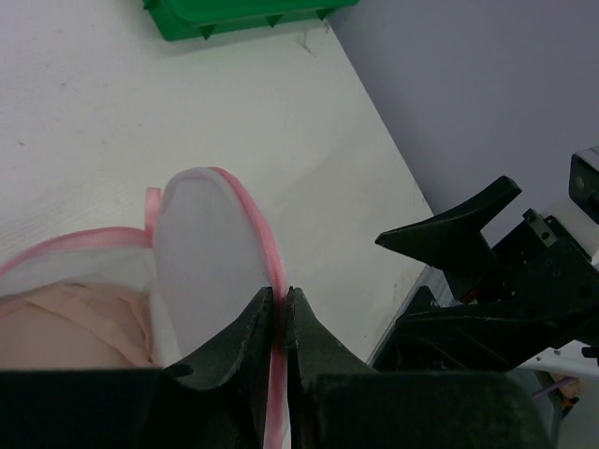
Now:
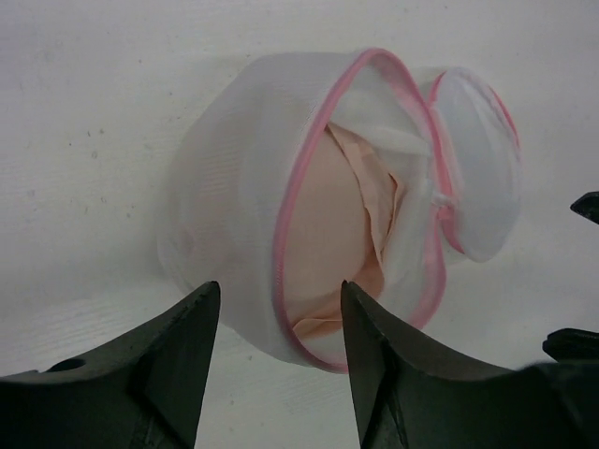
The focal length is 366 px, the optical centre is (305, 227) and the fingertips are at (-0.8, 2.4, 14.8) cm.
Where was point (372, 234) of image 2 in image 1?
[130, 360]
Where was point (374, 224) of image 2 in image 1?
[130, 352]
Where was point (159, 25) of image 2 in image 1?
out of view
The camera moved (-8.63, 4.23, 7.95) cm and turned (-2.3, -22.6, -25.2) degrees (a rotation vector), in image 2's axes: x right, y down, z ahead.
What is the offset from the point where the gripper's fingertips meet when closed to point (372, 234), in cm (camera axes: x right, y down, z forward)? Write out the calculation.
Match in image 1: (130, 360)
Lens distortion: small
Corrected for the turn = (130, 360) rotated by (2.3, 22.6, 25.2) degrees = (252, 283)
Disparity in x = 252 − 372 = -120 px
Pixels from centre = 252 − 305 = -53 px
Depth = (focal length × move right − pixels from centre × move ahead) / disparity = (366 × (-8.63) − (-53) × 7.95) / (-120) = (-3158.58 − (-421.35)) / (-120) = -2737.23 / (-120) = 22.8 cm
Right of the camera = (x − centre x) × depth / focal length = (372 − 305) × 22.8 / 366 = 4.2 cm
Down from the camera = (y − centre y) × depth / focal length = (234 − 227) × 22.8 / 366 = 0.4 cm
Offset = (right, down, depth) − fingertips = (4.2, 0.4, 22.8) − (-0.8, 2.4, 14.8) = (5.0, -2.0, 8.0) cm
Would closing now pinch that exact spot? no
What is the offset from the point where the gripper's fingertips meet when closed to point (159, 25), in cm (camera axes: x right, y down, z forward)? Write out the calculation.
Match in image 1: out of view, so can't triangulate
Estimated depth ≈ 25.1 cm
Right of the camera ≈ -10.2 cm
Down from the camera ≈ -14.0 cm
Offset = (right, down, depth) − fingertips = (-10.2, -14.0, 25.1) − (-0.8, 2.4, 14.8) = (-9.4, -16.4, 10.3) cm
Would closing now pinch that exact spot? no
